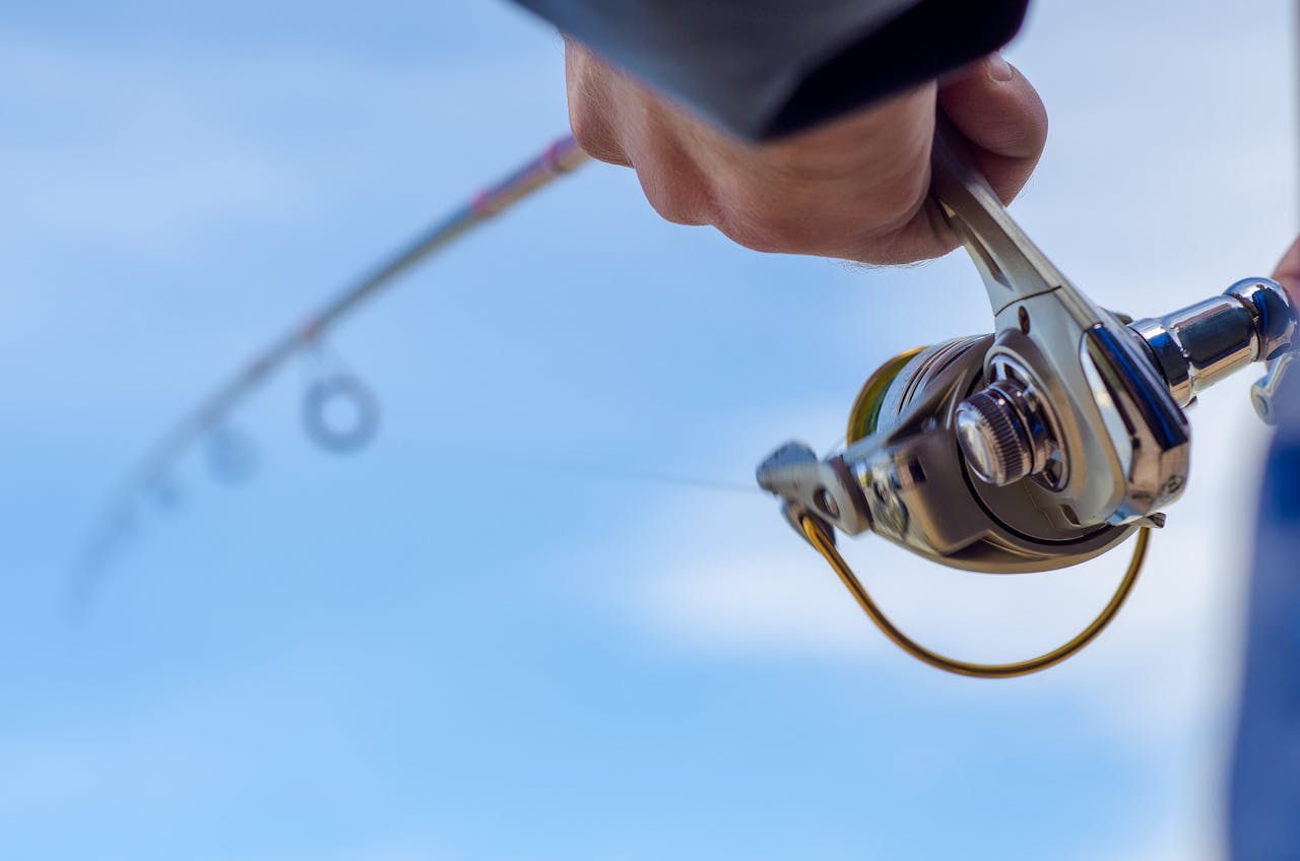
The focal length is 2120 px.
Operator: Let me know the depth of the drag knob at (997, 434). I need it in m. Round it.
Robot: Around 0.44 m.
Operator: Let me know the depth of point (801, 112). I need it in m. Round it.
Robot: Around 0.34 m.
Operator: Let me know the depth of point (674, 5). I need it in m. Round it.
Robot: Around 0.33 m.
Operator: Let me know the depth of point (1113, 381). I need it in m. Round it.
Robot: Around 0.42 m.
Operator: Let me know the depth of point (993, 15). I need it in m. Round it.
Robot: Around 0.35 m.
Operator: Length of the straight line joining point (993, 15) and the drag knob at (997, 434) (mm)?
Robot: Best guess: 110 mm.
